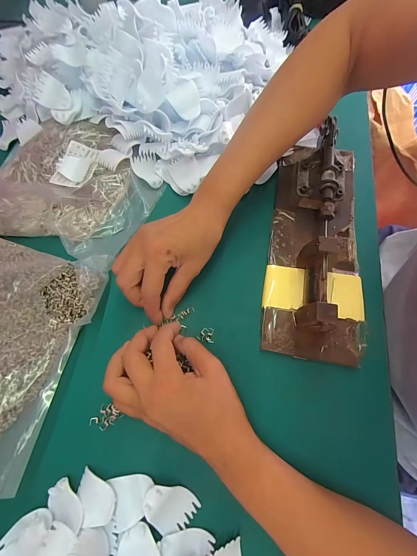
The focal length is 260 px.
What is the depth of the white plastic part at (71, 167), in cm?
35.7
